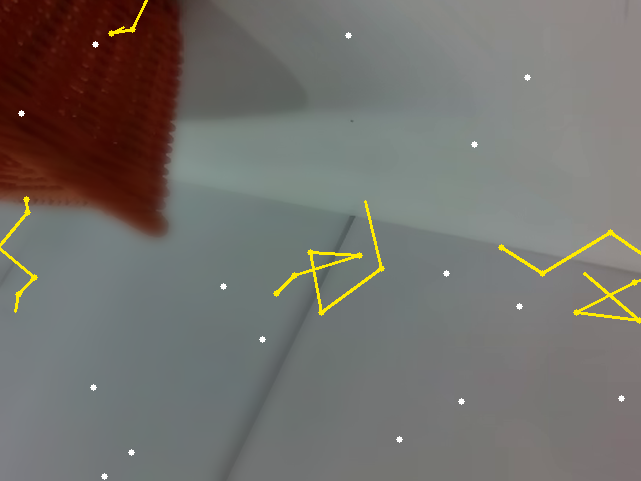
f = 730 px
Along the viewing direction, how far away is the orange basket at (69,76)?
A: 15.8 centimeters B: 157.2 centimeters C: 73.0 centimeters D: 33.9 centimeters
D
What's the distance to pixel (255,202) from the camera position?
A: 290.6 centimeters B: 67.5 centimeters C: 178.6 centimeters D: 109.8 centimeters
B
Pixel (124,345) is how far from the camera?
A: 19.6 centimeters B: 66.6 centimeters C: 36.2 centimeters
B
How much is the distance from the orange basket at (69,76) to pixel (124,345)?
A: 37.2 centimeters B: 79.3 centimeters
A
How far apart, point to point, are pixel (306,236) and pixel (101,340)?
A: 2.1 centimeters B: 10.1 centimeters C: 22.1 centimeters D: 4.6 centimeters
C
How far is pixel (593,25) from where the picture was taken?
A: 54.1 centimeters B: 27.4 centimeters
B
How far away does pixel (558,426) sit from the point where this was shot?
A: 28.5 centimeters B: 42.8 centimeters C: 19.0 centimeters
B
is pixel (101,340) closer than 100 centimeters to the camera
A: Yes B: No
A
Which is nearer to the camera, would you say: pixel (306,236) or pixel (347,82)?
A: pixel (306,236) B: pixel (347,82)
B
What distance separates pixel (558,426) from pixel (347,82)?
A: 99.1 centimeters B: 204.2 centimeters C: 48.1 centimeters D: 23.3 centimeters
D
